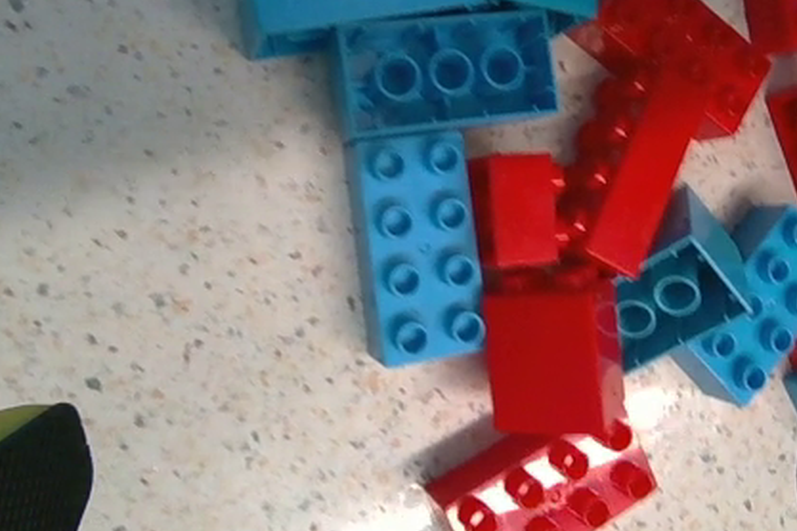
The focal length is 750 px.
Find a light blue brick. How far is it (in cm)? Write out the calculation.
Position in the image: (453, 69)
Opposite edges: (336, 84), (550, 59)
Size in pixels = √((550 − 336)² + (84 − 59)²) = 215 px
Real size ≈ 6.5 cm
Depth = focal length × real size / size in pixels = 750 × 6.5 / 215 = 22.7 cm
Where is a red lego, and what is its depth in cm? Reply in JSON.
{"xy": [530, 497], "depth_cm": 21.5}
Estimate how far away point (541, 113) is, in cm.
22.0
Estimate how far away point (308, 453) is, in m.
0.216
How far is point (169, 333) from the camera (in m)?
0.206
